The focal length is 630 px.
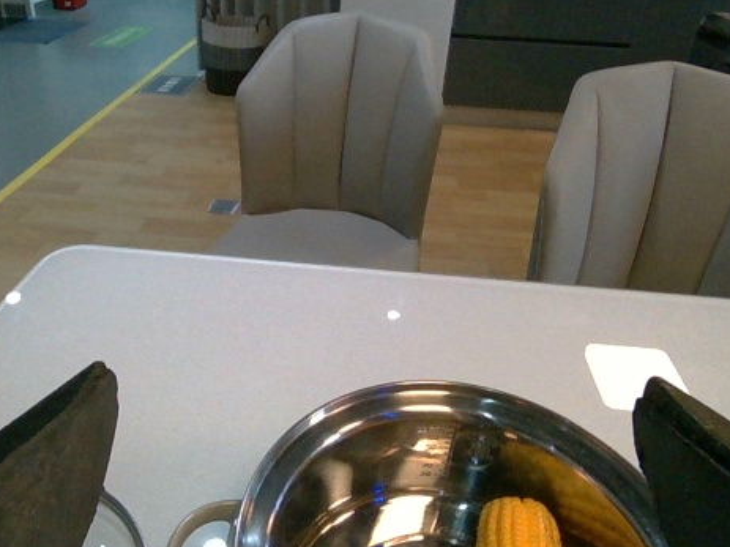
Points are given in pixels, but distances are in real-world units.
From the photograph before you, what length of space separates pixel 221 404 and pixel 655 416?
1.770 ft

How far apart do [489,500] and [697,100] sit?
100.4cm

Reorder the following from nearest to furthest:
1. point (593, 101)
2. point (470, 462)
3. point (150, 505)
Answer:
point (470, 462), point (150, 505), point (593, 101)

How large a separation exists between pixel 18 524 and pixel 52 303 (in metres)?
0.715

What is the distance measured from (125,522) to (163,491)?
44mm

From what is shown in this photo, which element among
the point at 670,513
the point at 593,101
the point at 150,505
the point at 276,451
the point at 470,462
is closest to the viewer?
the point at 670,513

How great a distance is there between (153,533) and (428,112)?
108.5 centimetres

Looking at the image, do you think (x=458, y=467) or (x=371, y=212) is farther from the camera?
(x=371, y=212)

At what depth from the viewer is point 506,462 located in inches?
16.25

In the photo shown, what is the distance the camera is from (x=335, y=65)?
1.475 metres

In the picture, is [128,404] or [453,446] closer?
[453,446]

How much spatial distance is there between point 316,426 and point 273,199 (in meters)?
1.245

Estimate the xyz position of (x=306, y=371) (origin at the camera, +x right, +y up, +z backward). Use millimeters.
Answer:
(-61, -100, -646)

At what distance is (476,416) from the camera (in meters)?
0.412

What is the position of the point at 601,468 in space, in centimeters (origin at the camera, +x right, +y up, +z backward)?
(13.8, -11.4, -38.2)

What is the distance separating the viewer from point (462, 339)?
71.0 cm

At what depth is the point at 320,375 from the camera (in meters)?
0.641

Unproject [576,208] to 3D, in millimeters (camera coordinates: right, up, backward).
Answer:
(372, 115, -1145)

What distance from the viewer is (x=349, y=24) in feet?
4.805

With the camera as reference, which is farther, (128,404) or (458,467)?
(128,404)

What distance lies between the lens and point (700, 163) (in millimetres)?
1165

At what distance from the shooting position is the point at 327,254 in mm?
1431

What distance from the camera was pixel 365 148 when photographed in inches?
59.83
